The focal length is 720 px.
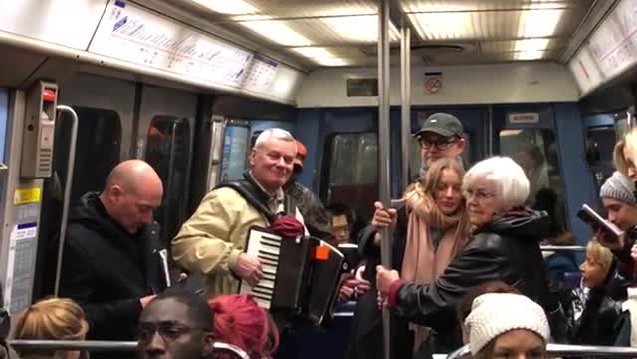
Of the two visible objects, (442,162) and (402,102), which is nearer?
(442,162)

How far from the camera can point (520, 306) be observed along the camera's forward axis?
189 cm

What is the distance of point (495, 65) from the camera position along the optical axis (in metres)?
6.43

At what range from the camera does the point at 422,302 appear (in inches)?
100

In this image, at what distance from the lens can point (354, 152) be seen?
6.80m

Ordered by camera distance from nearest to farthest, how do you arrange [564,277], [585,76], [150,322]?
[150,322], [564,277], [585,76]

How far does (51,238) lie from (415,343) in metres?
1.76

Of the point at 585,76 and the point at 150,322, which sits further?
the point at 585,76

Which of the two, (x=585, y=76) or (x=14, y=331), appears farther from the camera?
(x=585, y=76)

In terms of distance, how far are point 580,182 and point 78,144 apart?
14.2ft

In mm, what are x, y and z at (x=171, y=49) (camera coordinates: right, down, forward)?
(-824, -729, 4051)

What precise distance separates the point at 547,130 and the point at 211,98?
10.2ft

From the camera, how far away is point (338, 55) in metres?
5.80

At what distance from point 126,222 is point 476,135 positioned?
14.5ft

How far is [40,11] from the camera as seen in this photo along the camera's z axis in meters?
2.80

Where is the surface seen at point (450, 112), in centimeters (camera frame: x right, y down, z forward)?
(122, -62, 670)

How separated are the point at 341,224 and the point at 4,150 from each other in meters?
3.04

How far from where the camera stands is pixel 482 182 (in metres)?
2.54

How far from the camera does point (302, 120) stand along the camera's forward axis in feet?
22.2

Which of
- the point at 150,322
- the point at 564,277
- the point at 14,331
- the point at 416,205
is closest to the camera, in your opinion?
the point at 150,322

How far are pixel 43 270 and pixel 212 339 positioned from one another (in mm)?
1836

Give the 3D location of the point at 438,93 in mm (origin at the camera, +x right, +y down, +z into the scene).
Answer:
(1090, -782, 6555)

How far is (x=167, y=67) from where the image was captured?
408 cm
